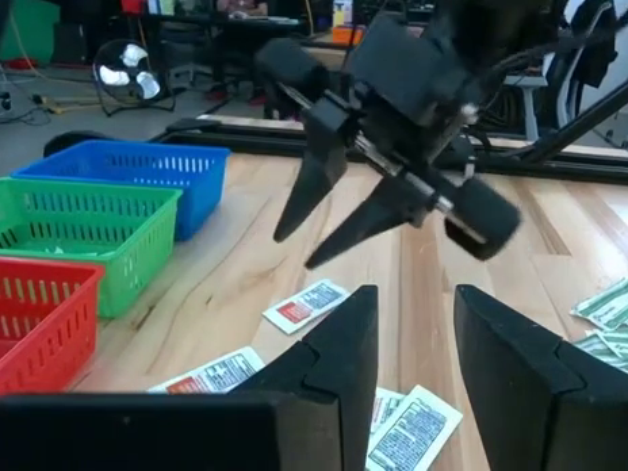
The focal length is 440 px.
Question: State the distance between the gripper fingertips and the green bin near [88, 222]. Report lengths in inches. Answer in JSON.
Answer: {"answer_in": 14.4}

